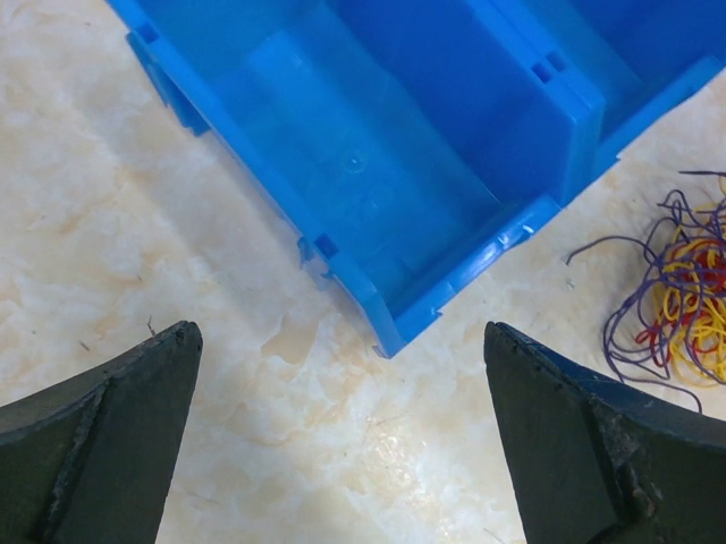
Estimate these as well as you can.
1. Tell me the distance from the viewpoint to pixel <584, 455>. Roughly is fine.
~9cm
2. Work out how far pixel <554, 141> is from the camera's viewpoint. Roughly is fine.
~27cm
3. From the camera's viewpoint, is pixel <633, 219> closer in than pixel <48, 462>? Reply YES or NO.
NO
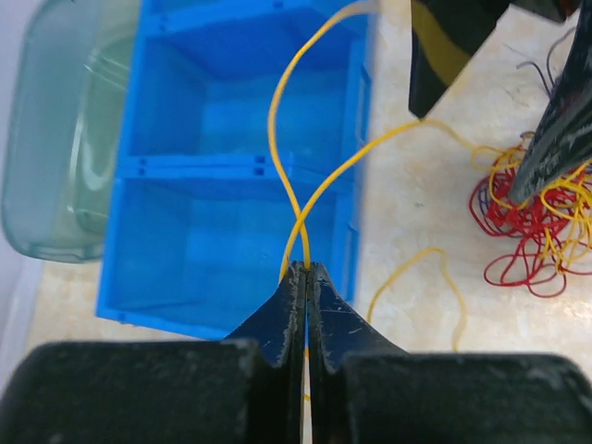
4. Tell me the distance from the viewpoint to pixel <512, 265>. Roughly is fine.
~35cm
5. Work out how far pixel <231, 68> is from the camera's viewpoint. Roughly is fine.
~48cm
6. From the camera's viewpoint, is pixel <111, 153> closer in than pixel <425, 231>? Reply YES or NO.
NO
